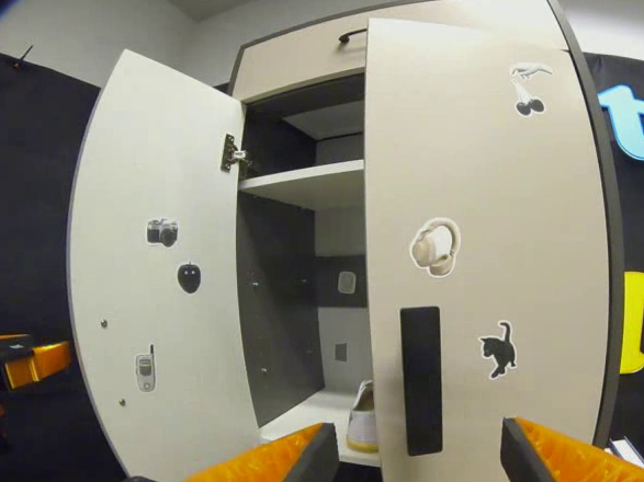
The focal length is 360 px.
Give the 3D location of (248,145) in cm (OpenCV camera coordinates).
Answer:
(-12.5, -17.4, 54.3)

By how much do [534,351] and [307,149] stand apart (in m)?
0.616

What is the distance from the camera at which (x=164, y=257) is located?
388 mm

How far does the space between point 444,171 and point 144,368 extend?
39.2 cm

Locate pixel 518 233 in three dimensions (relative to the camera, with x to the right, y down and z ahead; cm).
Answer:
(18.4, -1.0, 29.5)

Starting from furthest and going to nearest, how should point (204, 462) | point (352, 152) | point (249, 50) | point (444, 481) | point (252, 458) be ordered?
point (352, 152) > point (249, 50) > point (204, 462) > point (444, 481) > point (252, 458)

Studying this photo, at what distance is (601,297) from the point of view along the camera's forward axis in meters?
0.272

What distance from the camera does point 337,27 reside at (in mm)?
462

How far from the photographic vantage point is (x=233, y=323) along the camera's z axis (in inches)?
19.25

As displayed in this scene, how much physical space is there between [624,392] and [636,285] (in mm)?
348

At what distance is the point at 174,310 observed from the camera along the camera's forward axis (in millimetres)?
394

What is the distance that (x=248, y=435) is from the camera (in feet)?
1.509

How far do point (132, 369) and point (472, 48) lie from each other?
54.5cm

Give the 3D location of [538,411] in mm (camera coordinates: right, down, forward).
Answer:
(215, 203, 273)

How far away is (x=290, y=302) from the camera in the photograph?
0.655 meters

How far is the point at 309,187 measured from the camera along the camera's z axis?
1.803ft

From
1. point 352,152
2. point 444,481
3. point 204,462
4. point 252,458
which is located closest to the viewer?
point 252,458

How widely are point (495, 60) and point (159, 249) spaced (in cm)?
45.1

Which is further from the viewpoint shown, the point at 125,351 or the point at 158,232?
the point at 158,232

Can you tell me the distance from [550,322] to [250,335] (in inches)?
16.81

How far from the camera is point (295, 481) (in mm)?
90

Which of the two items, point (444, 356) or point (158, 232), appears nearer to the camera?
point (444, 356)

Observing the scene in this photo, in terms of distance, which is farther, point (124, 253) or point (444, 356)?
point (124, 253)
